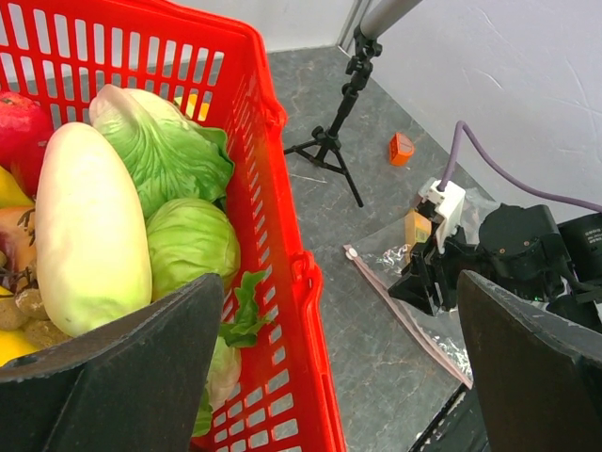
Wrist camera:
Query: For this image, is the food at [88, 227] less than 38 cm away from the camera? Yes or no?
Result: Yes.
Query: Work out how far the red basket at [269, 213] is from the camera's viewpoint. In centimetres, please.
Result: 32.7 cm.
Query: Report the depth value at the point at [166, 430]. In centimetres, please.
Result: 10.4 cm.
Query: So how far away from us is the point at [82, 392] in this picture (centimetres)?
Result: 7.3 cm.
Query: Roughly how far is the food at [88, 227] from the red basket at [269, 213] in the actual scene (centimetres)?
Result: 12.3 cm.
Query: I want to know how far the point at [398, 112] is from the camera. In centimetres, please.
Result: 90.0 cm.
